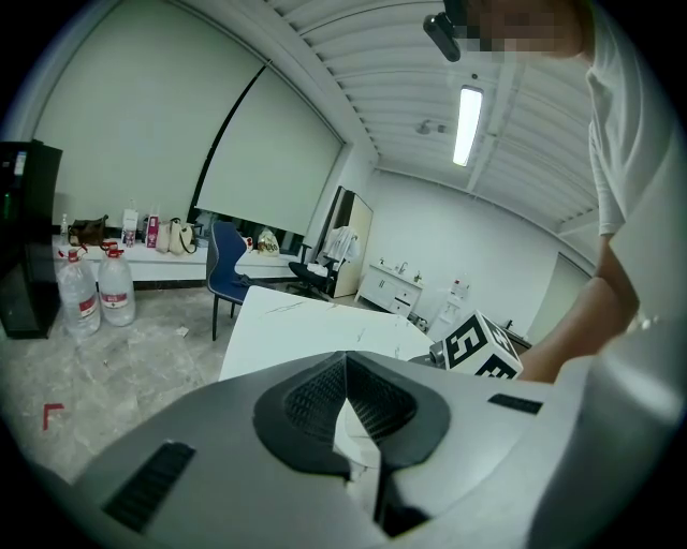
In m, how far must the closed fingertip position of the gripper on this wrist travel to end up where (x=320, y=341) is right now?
0.296

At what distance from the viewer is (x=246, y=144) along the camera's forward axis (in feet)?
4.457

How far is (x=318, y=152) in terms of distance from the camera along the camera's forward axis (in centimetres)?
219.1

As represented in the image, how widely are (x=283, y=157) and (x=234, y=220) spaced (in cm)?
108.4

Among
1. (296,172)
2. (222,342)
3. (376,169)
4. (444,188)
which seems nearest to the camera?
(222,342)

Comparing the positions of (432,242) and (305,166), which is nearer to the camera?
(305,166)

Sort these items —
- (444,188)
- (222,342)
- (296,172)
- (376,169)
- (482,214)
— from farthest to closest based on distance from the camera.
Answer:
(376,169) > (444,188) > (482,214) > (296,172) > (222,342)

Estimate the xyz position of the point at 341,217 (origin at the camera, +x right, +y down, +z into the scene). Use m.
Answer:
(-0.047, -0.979, 2.732)

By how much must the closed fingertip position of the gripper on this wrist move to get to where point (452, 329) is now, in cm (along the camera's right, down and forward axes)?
(14.3, 2.6, 8.7)

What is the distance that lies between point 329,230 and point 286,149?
141.4 cm

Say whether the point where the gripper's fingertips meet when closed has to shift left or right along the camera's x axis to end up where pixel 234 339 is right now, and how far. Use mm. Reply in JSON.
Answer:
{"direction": "left", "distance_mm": 222}

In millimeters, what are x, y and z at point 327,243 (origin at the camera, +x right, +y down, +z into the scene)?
(-250, -443, 2407)

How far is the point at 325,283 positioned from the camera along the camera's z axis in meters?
2.084

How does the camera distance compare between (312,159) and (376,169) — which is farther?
(376,169)

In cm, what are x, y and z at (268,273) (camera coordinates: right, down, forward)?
(-111.0, 1.0, 225.4)

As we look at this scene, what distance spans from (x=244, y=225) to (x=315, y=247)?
1181 millimetres

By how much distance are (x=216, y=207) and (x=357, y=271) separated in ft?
8.792

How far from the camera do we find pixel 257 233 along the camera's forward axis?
2070 millimetres

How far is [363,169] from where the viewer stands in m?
2.964

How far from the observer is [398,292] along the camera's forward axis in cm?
274.8

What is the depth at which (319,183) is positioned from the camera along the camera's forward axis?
2.527 meters

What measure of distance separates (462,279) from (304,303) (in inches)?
114.20

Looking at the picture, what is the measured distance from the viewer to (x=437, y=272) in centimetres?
283.0

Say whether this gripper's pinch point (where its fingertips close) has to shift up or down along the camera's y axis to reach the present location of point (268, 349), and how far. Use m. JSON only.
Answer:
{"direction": "down", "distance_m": 0.096}

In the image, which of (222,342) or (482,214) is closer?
(222,342)

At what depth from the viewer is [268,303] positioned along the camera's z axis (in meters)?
0.434

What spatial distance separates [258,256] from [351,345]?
6.781 ft
